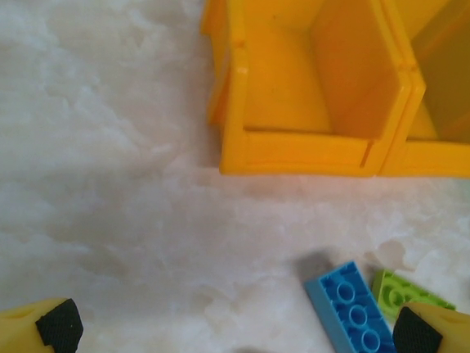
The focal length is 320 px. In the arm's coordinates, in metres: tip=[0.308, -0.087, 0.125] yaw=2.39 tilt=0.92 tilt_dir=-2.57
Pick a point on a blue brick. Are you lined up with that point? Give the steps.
Blue brick: pixel (345, 305)
Going straight down, the gripper lands at: (178, 330)
Offset right in the picture ≈ 0.103 m
Offset up in the picture ≈ 0.016 m
Picture right, in the arm's axes = (cos(yaw), sin(yaw)) = (cos(2.39), sin(2.39)) = (-0.731, 0.683)
Picture up, in the arm's axes = (-sin(yaw), cos(yaw)) = (-0.683, -0.731)
Move = offset right × picture right + offset up × picture up = 0.103 × (-0.731, 0.683) + 0.016 × (-0.683, -0.731) = (-0.086, 0.059) m
Target = tip + move = (0.308, -0.087) + (-0.086, 0.059) = (0.222, -0.028) m
Length of the move = √((-0.086)² + 0.059²) = 0.104 m
Lined up (within 0.02 m)? 0.104 ≥ 0.02, so no
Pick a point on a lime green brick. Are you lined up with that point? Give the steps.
Lime green brick: pixel (391, 290)
Going straight down, the gripper lands at: (178, 330)
Offset right in the picture ≈ 0.146 m
Offset up in the picture ≈ 0.028 m
Picture right, in the arm's axes = (cos(yaw), sin(yaw)) = (cos(2.39), sin(2.39)) = (-0.731, 0.683)
Picture up, in the arm's axes = (-sin(yaw), cos(yaw)) = (-0.683, -0.731)
Move = offset right × picture right + offset up × picture up = 0.146 × (-0.731, 0.683) + 0.028 × (-0.683, -0.731) = (-0.126, 0.079) m
Target = tip + move = (0.308, -0.087) + (-0.126, 0.079) = (0.182, -0.008) m
Length of the move = √((-0.126)² + 0.079²) = 0.149 m
Lined up (within 0.02 m)? 0.149 ≥ 0.02, so no
